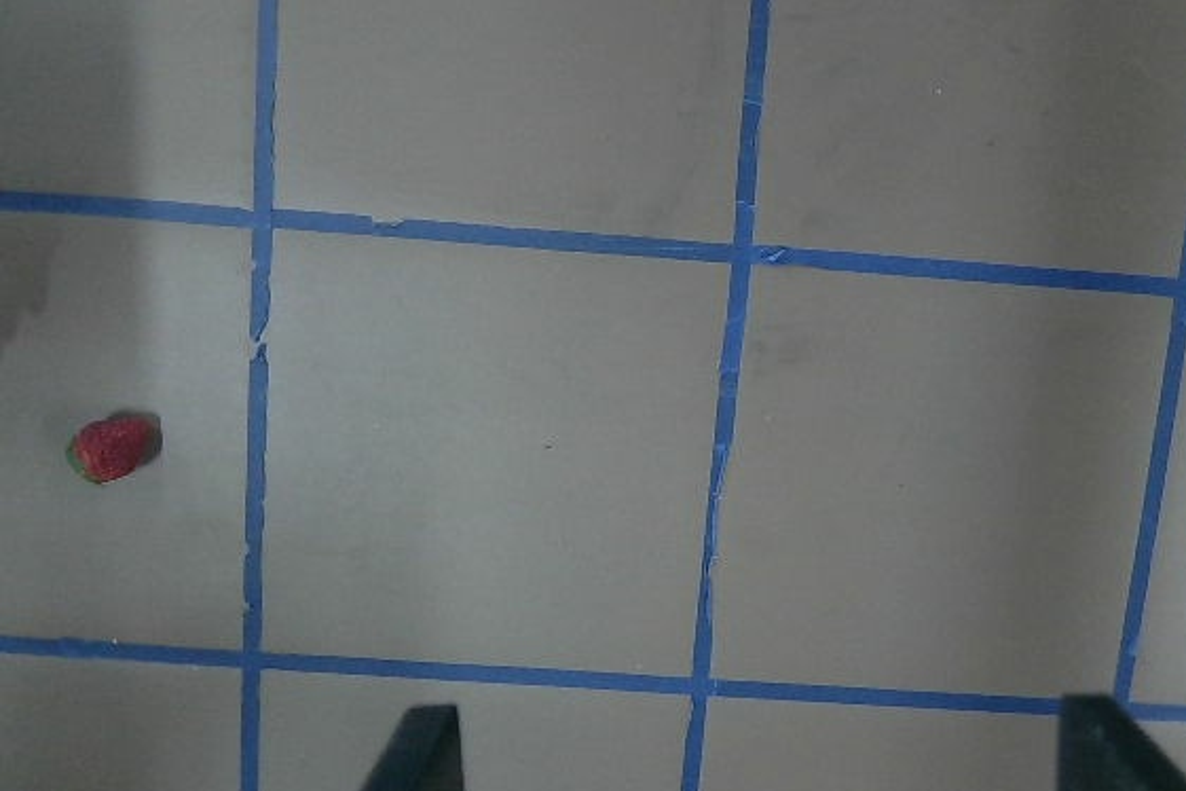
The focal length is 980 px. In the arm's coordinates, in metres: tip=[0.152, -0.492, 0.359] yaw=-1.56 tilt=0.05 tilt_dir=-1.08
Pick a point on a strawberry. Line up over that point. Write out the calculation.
Strawberry: pixel (115, 445)
Where the gripper would land: (681, 424)
Gap right in the image ≈ -0.282 m
Gap up in the image ≈ 0.002 m
Image right, in the arm's axes = (cos(yaw), sin(yaw)) = (cos(-1.56), sin(-1.56)) = (0.011, -1.000)
Image up, in the arm's axes = (-sin(yaw), cos(yaw)) = (1.000, 0.011)
Move = gap right × image right + gap up × image up = -0.282 × (0.011, -1.000) + 0.002 × (1.000, 0.011) = (-0.001, 0.282) m
New position = tip + move = (0.152, -0.492) + (-0.001, 0.282) = (0.151, -0.210) m
Distance to move = √((-0.001)² + 0.282²) = 0.282 m
Lined up before moving (within 0.02 m)? 0.282 ≥ 0.02, so no
